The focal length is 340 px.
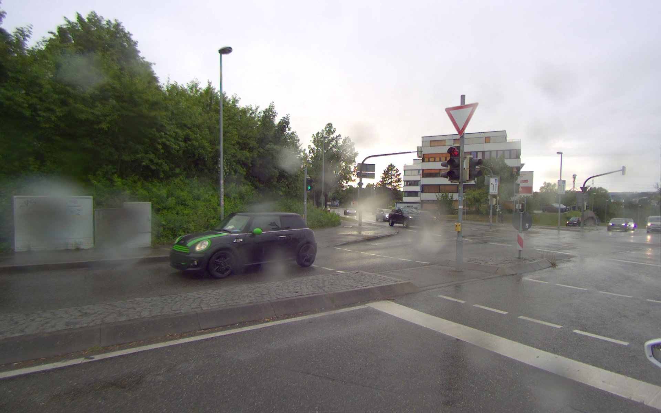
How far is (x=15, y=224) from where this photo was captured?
31.2 ft

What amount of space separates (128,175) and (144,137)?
1.63 metres

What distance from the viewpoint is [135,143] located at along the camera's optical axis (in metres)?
13.9

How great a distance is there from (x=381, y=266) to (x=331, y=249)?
12.4 ft

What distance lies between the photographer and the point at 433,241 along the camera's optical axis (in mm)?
16057

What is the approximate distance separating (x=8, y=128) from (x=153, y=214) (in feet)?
17.7

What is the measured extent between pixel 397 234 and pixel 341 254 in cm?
967

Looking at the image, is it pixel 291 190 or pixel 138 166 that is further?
pixel 291 190

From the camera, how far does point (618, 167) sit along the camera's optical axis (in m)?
34.9

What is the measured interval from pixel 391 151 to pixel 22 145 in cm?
2425

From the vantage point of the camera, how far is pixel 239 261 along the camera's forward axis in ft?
24.8

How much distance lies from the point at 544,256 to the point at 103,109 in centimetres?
1606

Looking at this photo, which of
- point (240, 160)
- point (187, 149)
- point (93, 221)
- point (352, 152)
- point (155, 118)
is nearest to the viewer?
point (93, 221)

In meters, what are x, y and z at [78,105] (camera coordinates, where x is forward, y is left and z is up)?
(12.26, 9.21, 3.59)

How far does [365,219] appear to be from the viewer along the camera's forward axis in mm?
34524

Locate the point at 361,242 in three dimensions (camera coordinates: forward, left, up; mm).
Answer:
(15370, -1285, -1440)

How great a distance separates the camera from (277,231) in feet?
27.6

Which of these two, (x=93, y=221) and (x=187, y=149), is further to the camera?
(x=187, y=149)

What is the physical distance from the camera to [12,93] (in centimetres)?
1134

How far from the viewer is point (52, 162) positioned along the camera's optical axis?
12.4 m

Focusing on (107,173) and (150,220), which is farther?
(107,173)

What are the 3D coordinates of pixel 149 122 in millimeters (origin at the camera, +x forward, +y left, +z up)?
(14454, 7826, 3549)

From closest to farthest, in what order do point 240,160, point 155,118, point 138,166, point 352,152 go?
point 155,118 < point 138,166 < point 240,160 < point 352,152
